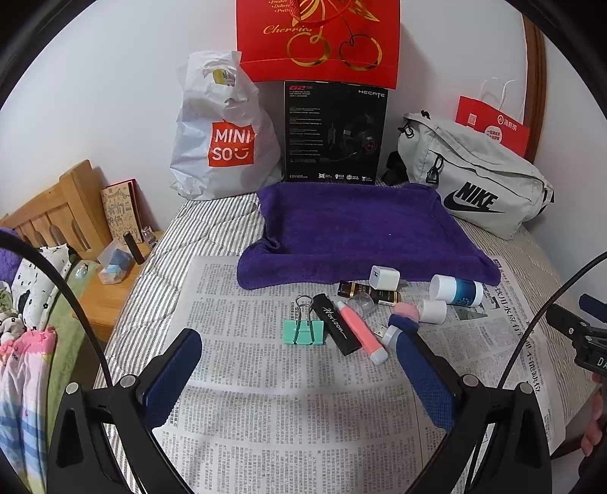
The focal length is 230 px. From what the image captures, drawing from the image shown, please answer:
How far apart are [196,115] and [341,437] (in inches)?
20.26

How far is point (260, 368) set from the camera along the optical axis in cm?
21.7

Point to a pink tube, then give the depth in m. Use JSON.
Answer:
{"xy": [362, 333], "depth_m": 0.234}

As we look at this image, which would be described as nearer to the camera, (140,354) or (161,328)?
(140,354)

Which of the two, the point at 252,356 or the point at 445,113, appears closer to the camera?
the point at 252,356

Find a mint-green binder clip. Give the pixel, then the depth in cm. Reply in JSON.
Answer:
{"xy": [303, 330], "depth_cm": 24.3}

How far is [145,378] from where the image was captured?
64 mm

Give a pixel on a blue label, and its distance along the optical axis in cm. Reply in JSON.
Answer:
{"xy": [460, 291], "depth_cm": 24.7}

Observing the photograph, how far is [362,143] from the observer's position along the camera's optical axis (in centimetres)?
44.1

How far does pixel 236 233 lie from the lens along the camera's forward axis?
0.381m

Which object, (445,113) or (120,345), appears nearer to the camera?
(120,345)

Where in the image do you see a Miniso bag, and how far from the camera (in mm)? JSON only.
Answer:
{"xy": [224, 140], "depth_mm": 365}

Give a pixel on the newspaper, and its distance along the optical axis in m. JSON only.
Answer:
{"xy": [265, 379], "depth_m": 0.208}

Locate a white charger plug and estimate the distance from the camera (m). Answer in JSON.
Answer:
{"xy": [384, 276], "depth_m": 0.268}

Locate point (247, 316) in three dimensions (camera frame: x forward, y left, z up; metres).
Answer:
(0.264, 0.062, -0.061)

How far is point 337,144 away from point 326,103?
9.3 cm

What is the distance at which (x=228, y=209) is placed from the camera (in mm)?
434

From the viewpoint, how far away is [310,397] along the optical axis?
0.637 feet

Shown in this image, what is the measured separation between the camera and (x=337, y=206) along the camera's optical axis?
42.7cm

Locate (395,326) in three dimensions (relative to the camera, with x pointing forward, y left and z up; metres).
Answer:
(0.232, -0.103, -0.067)

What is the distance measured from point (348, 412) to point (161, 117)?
741 mm

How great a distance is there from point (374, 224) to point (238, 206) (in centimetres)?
26.2

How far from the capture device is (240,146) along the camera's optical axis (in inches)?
14.49
